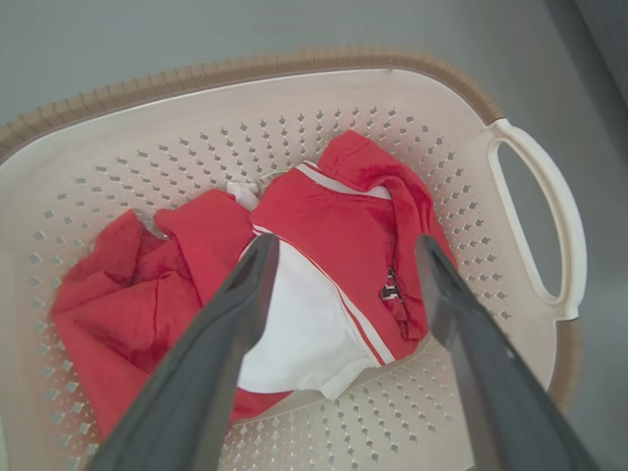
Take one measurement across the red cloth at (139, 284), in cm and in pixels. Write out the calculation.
Real span ≈ 15.0 cm
Edges: (76, 369), (210, 190)
Span in the image = sqrt((210 - 76)^2 + (369 - 190)^2) = 224 px
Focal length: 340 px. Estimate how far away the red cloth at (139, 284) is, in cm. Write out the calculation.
Depth = focal length * real span / span in the image = 340 * 15.0 / 224 = 22.8 cm
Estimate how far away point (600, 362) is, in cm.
35.2
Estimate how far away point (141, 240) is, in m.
0.27
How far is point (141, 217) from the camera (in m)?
0.27
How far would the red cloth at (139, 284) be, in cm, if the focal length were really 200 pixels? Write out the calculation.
Depth = focal length * real span / span in the image = 200 * 15.0 / 224 = 13.4 cm
